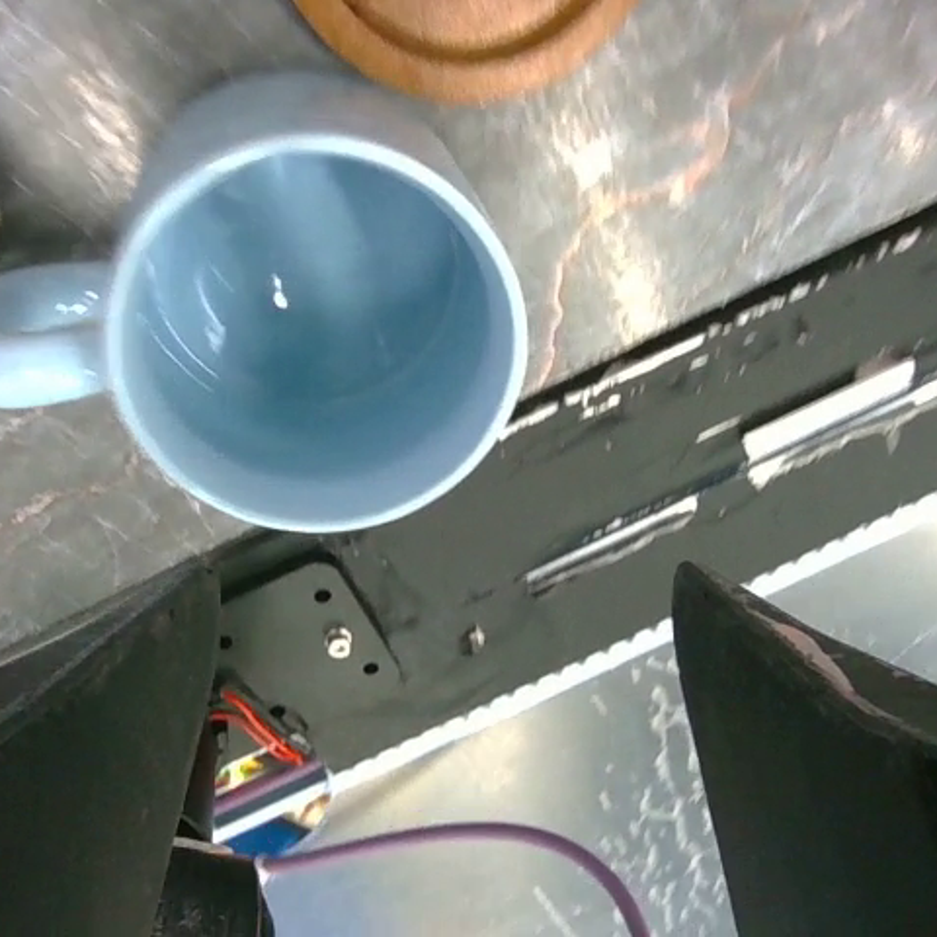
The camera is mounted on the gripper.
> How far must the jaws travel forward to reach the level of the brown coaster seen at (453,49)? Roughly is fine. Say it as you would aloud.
Fifteen centimetres
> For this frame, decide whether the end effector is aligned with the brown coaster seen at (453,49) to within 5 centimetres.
Yes
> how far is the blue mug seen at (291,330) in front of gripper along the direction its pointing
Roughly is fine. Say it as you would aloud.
Twelve centimetres
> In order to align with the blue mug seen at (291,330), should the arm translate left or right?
Left
